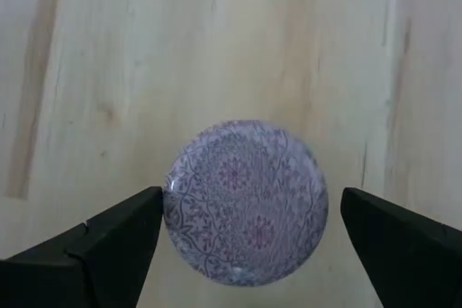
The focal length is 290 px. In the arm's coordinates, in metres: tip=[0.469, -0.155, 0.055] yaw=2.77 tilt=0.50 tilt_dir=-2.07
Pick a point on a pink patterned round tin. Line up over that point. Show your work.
Pink patterned round tin: pixel (246, 200)
Going straight down, the gripper lands at: (254, 199)
Gap right in the picture ≈ -0.004 m
Gap up in the picture ≈ -0.001 m
Picture right, in the arm's axes = (cos(yaw), sin(yaw)) = (cos(2.77), sin(2.77)) = (-0.932, 0.363)
Picture up, in the arm's axes = (-sin(yaw), cos(yaw)) = (-0.363, -0.932)
Move = gap right × picture right + gap up × picture up = -0.004 × (-0.932, 0.363) + (-0.001) × (-0.363, -0.932) = (0.004, -0.001) m
New position = tip + move = (0.469, -0.155) + (0.004, -0.001) = (0.473, -0.156) m
Distance to move = √(0.004² + (-0.001)²) = 0.004 m
Already lined up (within 0.02 m)? 0.004 < 0.02, so yes
